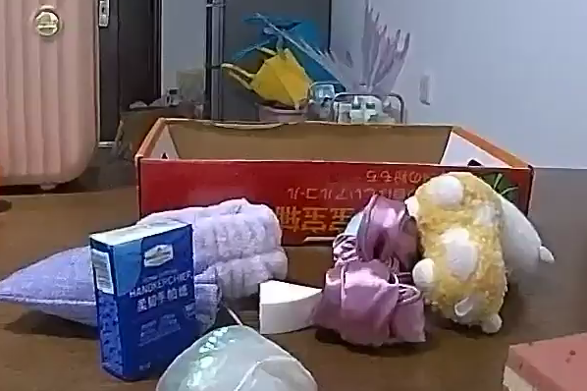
Q: Once the photo is flipped left to right, which side of the frame holds the yellow-and-white plush toy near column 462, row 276, left or right?
A. right
B. left
A: B
Q: Suppose a half-photo thumbnail must include the yellow-and-white plush toy. Which half, right or left, should it show?
A. right
B. left
A: A
